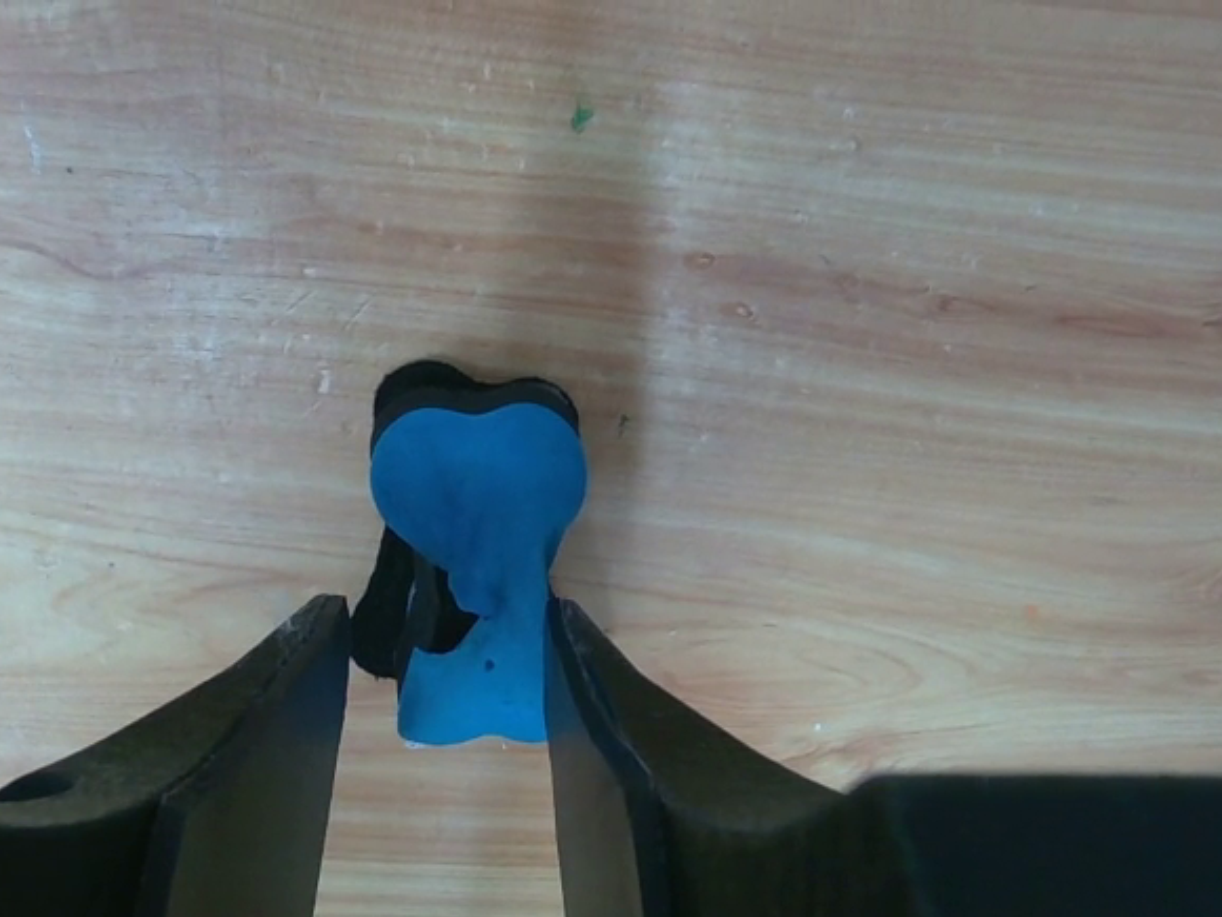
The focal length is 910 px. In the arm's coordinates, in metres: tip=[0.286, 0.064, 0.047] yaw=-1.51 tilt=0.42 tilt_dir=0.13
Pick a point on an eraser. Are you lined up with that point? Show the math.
Eraser: at (482, 505)
Spot straight below the gripper: (449, 588)
Offset right in the image: about 0.006 m
Offset up in the image: about 0.017 m
Image right, in the arm's axes = (cos(yaw), sin(yaw)) = (cos(-1.51), sin(-1.51)) = (0.061, -0.998)
Image up, in the arm's axes = (-sin(yaw), cos(yaw)) = (0.998, 0.061)
Move = offset right * image right + offset up * image up = 0.006 * (0.061, -0.998) + 0.017 * (0.998, 0.061) = (0.017, -0.005) m
New position = tip + move = (0.286, 0.064) + (0.017, -0.005) = (0.303, 0.059) m
Length of the move = sqrt(0.017^2 + (-0.005)^2) = 0.018 m
Lined up (within 0.02 m)? 0.018 < 0.02, so yes
